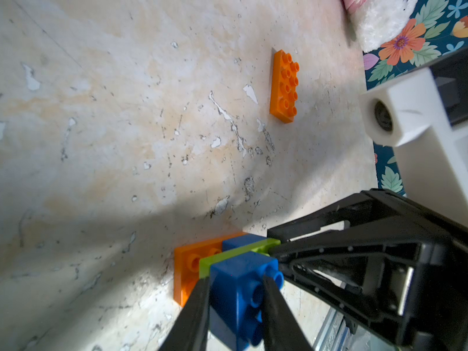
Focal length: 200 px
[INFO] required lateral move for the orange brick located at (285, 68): right
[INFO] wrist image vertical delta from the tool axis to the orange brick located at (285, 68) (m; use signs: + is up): 0.09
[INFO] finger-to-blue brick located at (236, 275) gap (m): 0.02
